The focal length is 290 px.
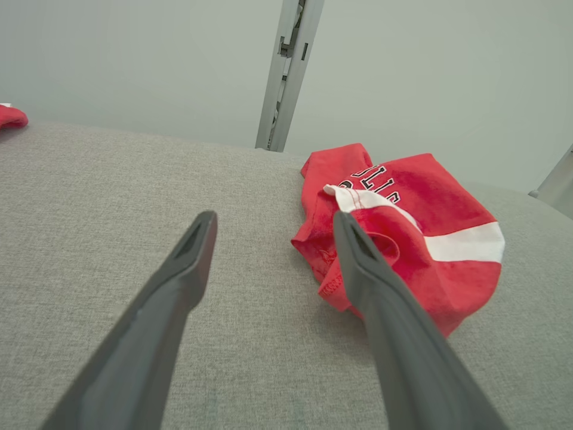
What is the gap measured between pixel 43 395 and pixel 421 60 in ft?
2.78

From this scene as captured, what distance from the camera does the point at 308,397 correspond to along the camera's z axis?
0.572 ft

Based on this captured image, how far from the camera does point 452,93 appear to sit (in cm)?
76.5

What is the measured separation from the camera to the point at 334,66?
0.66 metres

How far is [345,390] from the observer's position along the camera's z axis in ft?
0.60

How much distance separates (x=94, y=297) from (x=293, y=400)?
140 mm

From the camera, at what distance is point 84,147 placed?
1.049 ft

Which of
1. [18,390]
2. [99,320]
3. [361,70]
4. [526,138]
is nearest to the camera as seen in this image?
[18,390]

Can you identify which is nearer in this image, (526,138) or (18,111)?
(18,111)

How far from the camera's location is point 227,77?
24.56 inches

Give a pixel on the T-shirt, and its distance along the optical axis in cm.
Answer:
(439,191), 24.0 cm

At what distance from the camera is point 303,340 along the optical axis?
0.20 metres

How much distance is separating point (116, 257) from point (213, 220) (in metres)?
0.15

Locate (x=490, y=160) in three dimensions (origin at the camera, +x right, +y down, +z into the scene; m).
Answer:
(0.635, -0.169, 0.932)

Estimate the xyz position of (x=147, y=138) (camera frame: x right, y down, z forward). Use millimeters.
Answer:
(-191, -105, 386)

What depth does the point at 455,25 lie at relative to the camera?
662mm

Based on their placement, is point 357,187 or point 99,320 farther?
point 357,187

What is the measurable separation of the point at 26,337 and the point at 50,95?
628 mm
